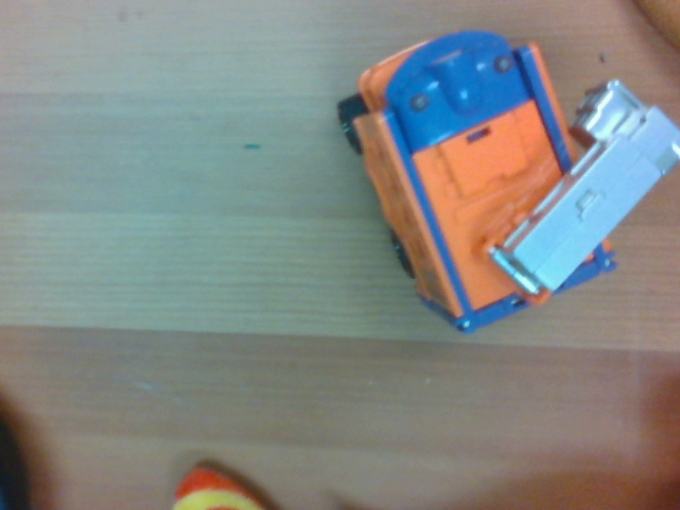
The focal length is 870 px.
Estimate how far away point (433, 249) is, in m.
0.26
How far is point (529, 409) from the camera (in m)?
0.34
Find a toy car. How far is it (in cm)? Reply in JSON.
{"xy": [500, 218], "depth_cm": 26.4}
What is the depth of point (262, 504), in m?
0.35
